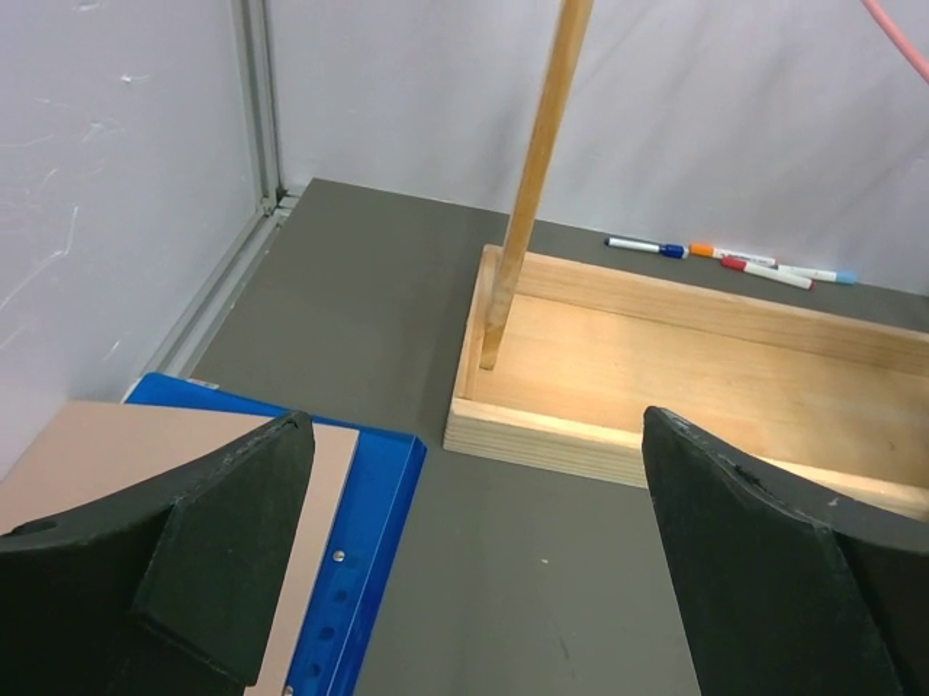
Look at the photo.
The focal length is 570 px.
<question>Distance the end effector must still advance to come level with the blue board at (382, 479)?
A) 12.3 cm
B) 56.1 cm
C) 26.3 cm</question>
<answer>A</answer>
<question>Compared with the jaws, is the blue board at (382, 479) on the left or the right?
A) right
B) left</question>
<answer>B</answer>
